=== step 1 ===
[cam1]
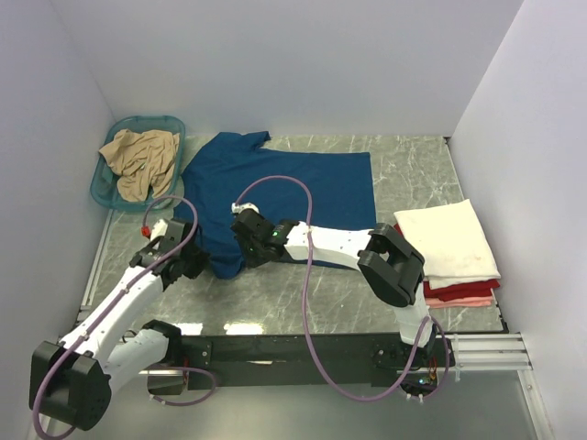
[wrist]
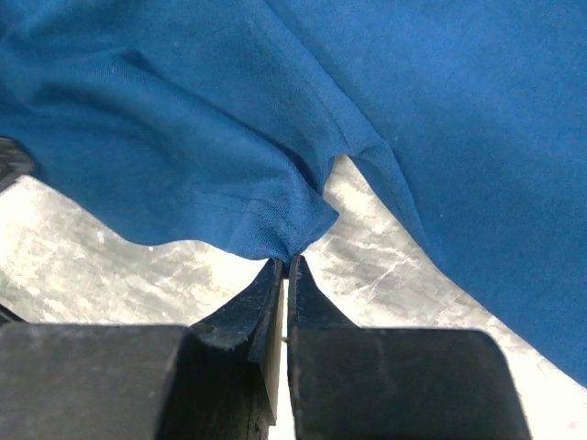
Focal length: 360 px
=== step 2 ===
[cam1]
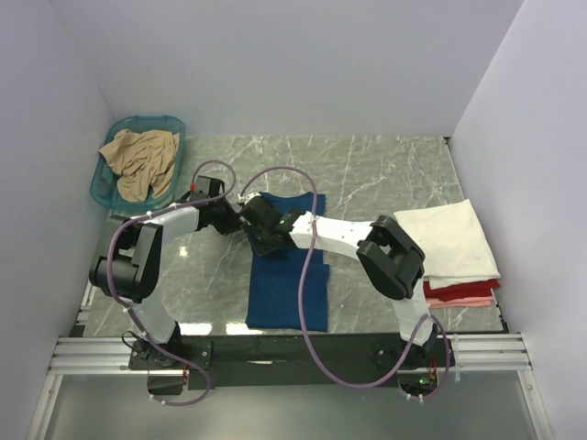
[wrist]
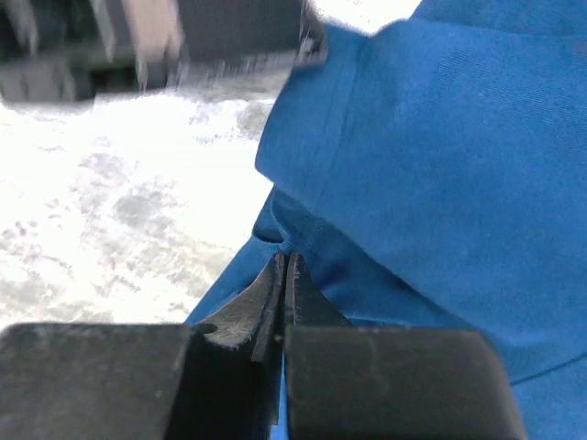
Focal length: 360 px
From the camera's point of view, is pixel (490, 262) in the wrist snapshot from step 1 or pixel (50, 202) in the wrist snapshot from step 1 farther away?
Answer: pixel (50, 202) in the wrist snapshot from step 1
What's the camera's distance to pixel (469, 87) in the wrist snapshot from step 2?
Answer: 5.2 inches
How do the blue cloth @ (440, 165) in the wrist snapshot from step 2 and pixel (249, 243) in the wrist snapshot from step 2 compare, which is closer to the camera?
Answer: the blue cloth @ (440, 165) in the wrist snapshot from step 2
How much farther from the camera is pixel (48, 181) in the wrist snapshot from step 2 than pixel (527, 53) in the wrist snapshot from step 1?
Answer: 1.7 inches
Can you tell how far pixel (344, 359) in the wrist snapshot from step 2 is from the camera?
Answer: 1.2 inches
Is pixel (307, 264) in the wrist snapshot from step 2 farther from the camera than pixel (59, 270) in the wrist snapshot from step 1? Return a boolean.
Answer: false
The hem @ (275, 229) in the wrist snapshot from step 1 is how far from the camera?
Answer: 6.0 inches
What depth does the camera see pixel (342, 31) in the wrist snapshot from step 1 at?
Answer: 6.0 inches
